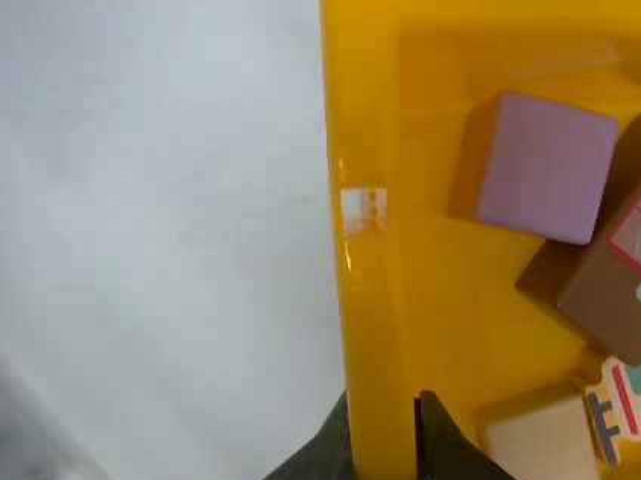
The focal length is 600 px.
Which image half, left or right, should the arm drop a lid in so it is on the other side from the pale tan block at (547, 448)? left
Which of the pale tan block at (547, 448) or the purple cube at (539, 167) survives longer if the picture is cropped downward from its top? the pale tan block
